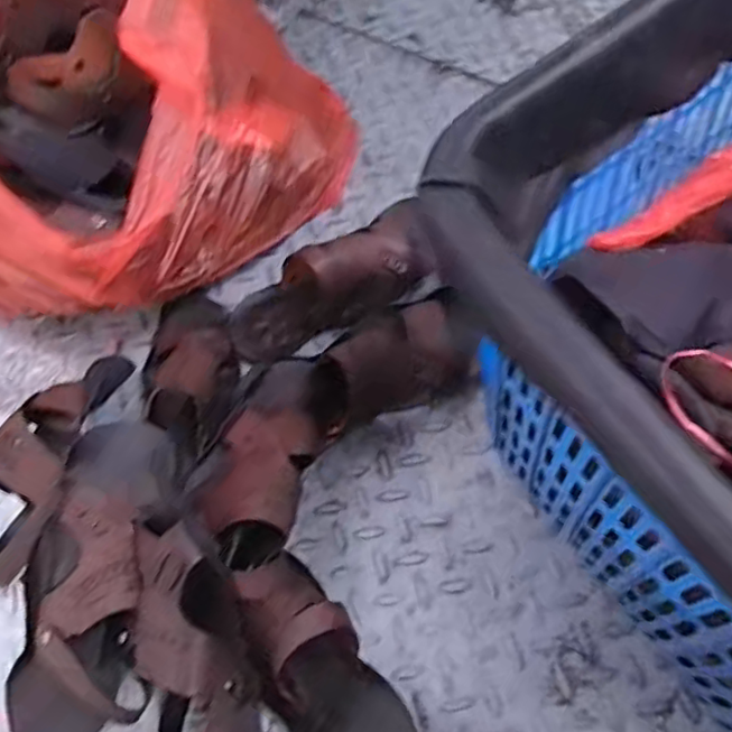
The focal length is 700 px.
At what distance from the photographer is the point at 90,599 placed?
60.2 centimetres

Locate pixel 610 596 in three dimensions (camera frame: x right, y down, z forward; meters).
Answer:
(0.219, 0.206, 0.645)

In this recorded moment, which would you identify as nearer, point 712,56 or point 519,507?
point 712,56

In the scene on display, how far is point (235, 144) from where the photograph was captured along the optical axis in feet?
2.37

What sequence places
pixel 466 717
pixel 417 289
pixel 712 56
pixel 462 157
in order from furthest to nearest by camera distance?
pixel 417 289 > pixel 466 717 > pixel 712 56 > pixel 462 157

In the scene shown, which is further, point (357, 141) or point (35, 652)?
point (357, 141)

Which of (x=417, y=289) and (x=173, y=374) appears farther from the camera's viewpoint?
(x=417, y=289)

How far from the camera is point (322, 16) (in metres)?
1.05

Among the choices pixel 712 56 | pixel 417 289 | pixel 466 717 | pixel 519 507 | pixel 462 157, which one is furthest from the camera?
pixel 417 289

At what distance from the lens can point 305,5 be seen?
1027 millimetres

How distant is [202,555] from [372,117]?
0.59 m

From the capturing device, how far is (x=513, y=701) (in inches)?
24.34

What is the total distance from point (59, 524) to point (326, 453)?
0.25m

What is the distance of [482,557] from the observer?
0.67 m

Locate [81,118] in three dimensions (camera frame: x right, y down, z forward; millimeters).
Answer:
(-276, -240, 664)

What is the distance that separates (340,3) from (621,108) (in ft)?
2.38

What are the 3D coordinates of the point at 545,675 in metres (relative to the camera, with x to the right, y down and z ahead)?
(0.154, 0.266, 0.625)

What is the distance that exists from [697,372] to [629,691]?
0.911ft

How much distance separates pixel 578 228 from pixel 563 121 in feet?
0.49

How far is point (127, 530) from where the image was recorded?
0.62 m

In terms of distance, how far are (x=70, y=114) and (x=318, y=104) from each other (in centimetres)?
28.8

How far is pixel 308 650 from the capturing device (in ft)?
1.97

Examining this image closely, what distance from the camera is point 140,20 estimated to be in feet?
2.09
